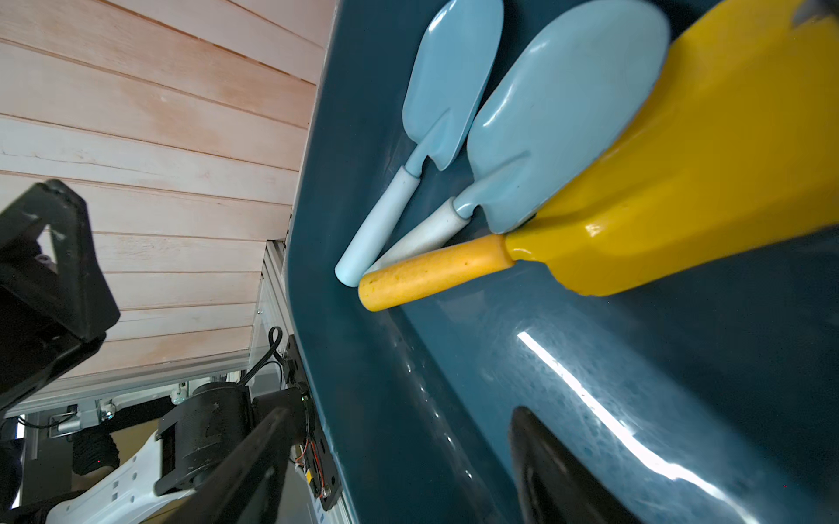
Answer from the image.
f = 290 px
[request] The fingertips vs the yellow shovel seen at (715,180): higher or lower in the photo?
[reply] Lower.
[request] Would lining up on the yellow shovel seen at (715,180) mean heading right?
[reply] Yep.
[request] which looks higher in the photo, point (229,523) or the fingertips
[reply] The fingertips.
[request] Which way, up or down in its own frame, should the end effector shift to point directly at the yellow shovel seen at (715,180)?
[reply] Up.
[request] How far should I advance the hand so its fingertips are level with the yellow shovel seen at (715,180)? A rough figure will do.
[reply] 2 cm.
